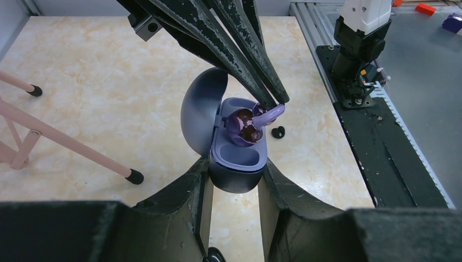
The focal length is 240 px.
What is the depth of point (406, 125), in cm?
46.9
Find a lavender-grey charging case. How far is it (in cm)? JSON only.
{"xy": [238, 163], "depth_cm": 10.8}
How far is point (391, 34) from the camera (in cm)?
64.4
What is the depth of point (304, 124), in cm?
46.1
